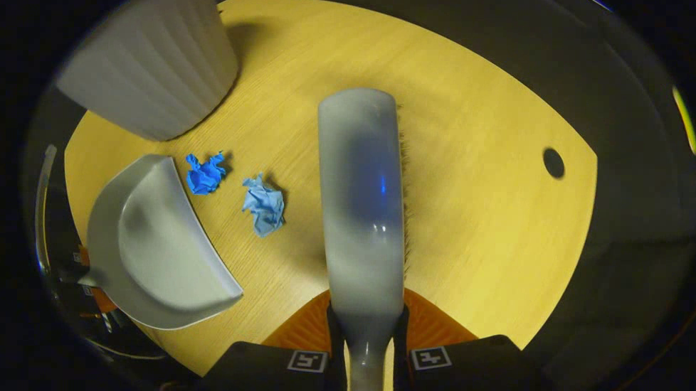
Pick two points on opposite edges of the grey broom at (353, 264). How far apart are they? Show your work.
Physical size ~ 3.7 cm
Edges: (326, 266), (403, 262)
Apparent size = sqrt((403 - 326)**2 + (266 - 262)**2) = 77 px
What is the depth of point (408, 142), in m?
0.227
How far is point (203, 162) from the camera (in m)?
0.217
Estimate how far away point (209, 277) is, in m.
0.198
